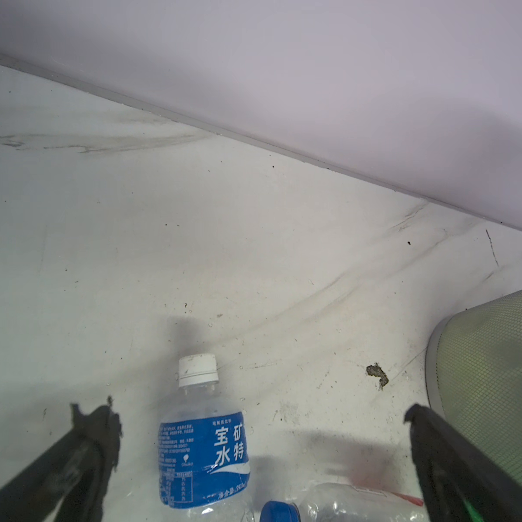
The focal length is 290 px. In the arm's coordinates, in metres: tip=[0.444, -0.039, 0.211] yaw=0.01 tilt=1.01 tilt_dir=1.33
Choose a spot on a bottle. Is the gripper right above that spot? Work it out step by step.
Bottle: pixel (202, 441)
Spot straight below the gripper: (196, 424)
Offset right in the picture ≈ 0.005 m
Offset up in the picture ≈ -0.010 m
Picture right, in the arm's axes = (cos(yaw), sin(yaw)) = (cos(0.01), sin(0.01)) = (1.000, 0.010)
Picture up, in the arm's axes = (-sin(yaw), cos(yaw)) = (-0.010, 1.000)
Move = offset right × picture right + offset up × picture up = 0.005 × (1.000, 0.010) + (-0.010) × (-0.010, 1.000) = (0.005, -0.010) m
New position = tip + move = (0.444, -0.039) + (0.005, -0.010) = (0.449, -0.049) m
Length of the move = √(0.005² + (-0.010)²) = 0.011 m
Lined up (within 0.02 m)? 0.011 < 0.02, so yes
